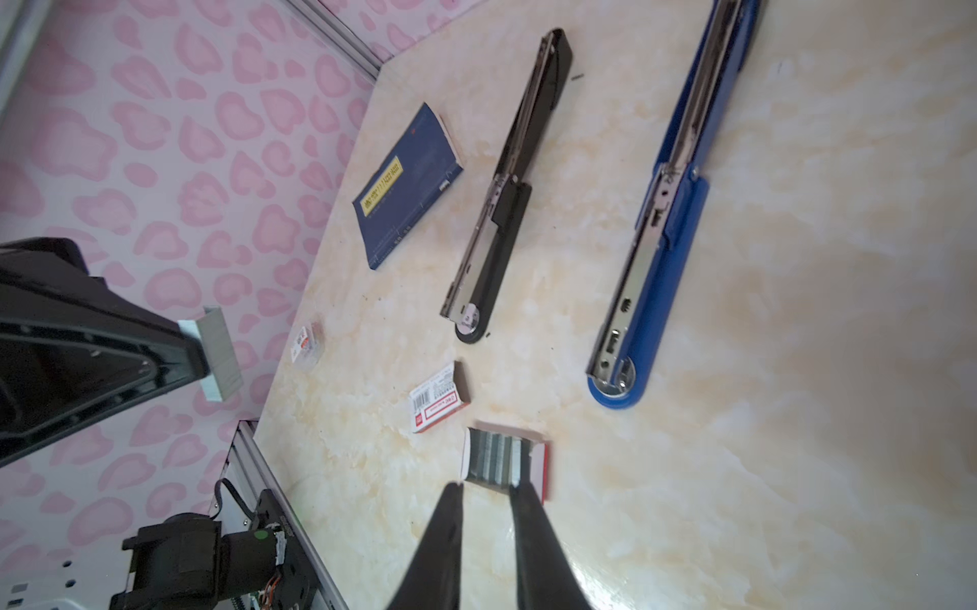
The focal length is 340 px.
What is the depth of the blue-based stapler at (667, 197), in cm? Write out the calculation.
True size ≈ 3.8 cm
Edge pixels: (647, 191), (701, 209)
Apparent size = √((701 - 647)² + (209 - 191)²) = 57 px
Depth = focal length × true size / apparent size = 340 × 3.8 / 57 = 22.7 cm
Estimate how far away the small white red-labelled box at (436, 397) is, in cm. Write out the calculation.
True size ≈ 4.1 cm
Edge pixels: (426, 380), (448, 415)
Apparent size = √((448 - 426)² + (415 - 380)²) = 41 px
Depth = focal length × true size / apparent size = 340 × 4.1 / 41 = 34.0 cm
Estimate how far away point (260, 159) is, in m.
0.63
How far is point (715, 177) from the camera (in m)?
0.22
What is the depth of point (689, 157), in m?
0.21
